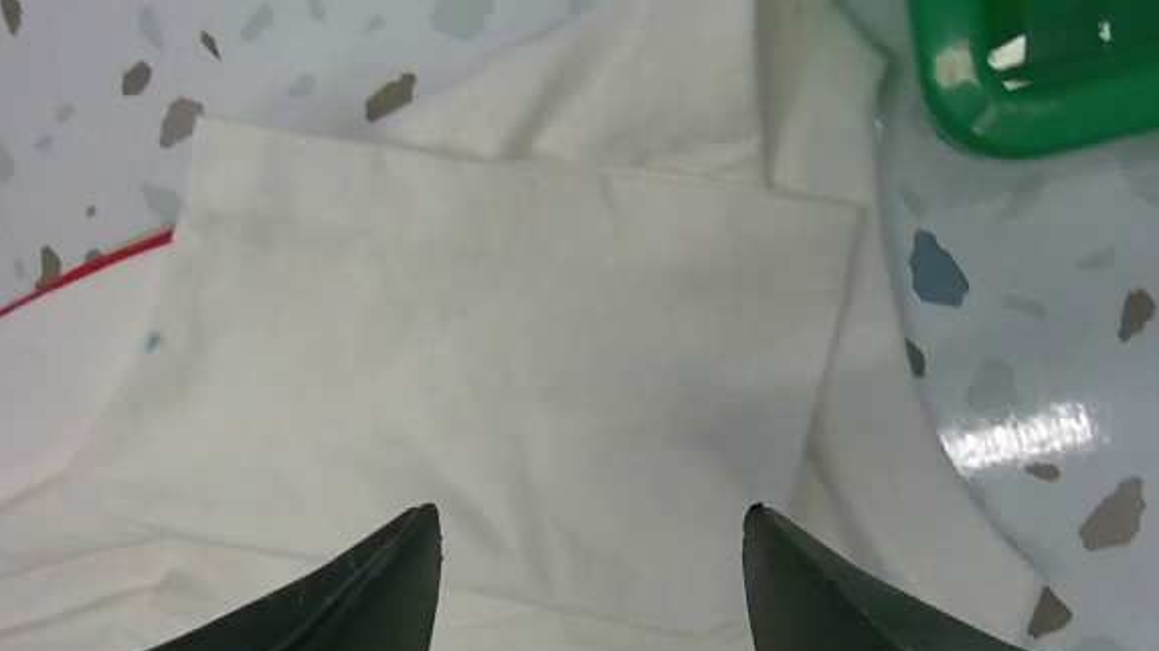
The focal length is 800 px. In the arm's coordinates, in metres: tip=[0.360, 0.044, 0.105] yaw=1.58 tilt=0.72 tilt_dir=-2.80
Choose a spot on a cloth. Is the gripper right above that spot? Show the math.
Cloth: at (227, 407)
Where the gripper would land: (679, 430)
Gap right in the image: about -0.160 m
Gap up in the image: about -0.001 m
Image right, in the arm's axes = (cos(yaw), sin(yaw)) = (cos(1.58), sin(1.58)) = (-0.009, 1.000)
Image up, in the arm's axes = (-sin(yaw), cos(yaw)) = (-1.000, -0.009)
Move = gap right * image right + gap up * image up = -0.160 * (-0.009, 1.000) + (-0.001) * (-1.000, -0.009) = (0.002, -0.160) m
Target = tip + move = (0.360, 0.044) + (0.002, -0.160) = (0.362, -0.116) m
Length of the move = sqrt(0.002^2 + (-0.160)^2) = 0.160 m
Lined up (within 0.02 m)? 0.160 >= 0.02, so no
